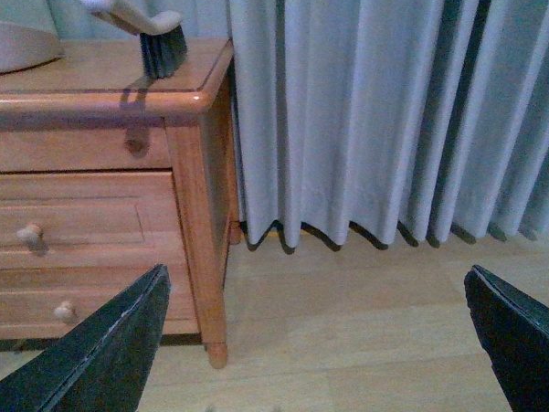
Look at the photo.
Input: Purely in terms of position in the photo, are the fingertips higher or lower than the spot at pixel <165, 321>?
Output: Higher
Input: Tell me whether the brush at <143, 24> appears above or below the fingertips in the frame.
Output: Above
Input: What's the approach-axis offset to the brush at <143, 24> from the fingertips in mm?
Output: 359 mm
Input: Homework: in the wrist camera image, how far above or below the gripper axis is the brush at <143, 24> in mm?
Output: 36 mm up
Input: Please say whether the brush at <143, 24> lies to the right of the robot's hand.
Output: No
